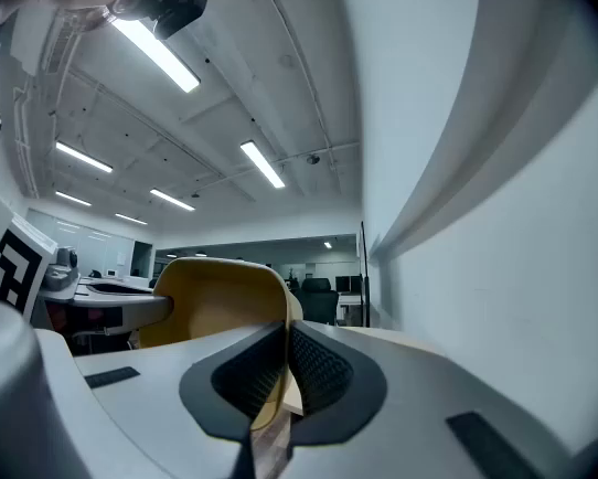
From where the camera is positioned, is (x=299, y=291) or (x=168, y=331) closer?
(x=168, y=331)

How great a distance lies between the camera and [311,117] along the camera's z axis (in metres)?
2.078

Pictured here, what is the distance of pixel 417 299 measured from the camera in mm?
998

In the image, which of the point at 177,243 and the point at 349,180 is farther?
the point at 177,243

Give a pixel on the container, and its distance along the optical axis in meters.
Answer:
[216,298], 0.156 meters

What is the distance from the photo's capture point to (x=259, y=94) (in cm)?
167.5

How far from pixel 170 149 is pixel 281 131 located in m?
2.431

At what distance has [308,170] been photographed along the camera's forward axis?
3.228m

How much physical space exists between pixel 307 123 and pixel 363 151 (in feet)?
3.101

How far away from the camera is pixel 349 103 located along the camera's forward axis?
1.707 meters

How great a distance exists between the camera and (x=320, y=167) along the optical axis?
3.130 meters

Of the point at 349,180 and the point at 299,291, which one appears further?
the point at 349,180

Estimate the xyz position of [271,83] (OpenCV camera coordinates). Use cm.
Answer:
(-31.0, -191.2, 155.2)

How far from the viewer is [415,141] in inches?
21.01

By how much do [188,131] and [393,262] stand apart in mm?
3646

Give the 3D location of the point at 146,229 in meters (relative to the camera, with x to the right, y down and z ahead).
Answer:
(-6.025, -0.385, 5.088)

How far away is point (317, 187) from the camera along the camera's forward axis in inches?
151.16

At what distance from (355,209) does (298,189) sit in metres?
1.523
